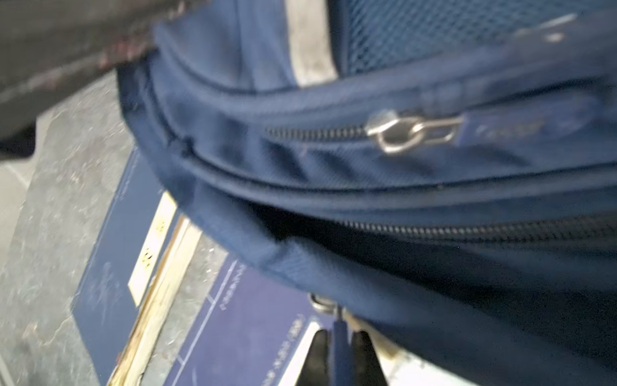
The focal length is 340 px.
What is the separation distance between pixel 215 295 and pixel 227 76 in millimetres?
210

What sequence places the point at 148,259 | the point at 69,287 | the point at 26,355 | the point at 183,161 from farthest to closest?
the point at 26,355 → the point at 69,287 → the point at 148,259 → the point at 183,161

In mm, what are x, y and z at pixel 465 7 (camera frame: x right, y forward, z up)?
(28, 54, 31)

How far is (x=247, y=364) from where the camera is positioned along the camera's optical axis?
22.5 centimetres

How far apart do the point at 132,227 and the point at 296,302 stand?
19.5cm

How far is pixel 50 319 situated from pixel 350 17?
1.616 feet

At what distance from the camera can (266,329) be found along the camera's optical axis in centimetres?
21.9

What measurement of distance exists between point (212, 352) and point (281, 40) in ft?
0.758

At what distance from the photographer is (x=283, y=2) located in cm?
6.5

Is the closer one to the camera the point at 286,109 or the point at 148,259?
the point at 286,109

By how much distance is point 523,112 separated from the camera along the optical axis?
0.055 meters

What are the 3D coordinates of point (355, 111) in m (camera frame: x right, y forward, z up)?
(0.010, 0.067, 0.016)

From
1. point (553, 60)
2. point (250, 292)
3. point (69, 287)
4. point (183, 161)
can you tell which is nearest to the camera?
point (553, 60)

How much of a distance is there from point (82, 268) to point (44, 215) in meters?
0.135

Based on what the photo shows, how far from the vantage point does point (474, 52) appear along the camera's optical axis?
2.09 inches

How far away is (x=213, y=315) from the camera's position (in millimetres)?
255

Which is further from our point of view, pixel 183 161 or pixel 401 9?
pixel 183 161

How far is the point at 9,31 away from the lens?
0.250ft

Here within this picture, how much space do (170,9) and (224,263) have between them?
0.646 ft

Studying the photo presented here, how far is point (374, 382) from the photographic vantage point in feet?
0.243

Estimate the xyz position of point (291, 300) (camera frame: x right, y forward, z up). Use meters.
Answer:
(-0.009, 0.209, -0.058)

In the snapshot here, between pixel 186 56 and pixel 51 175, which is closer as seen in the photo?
pixel 186 56

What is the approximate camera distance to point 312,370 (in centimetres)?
7.5
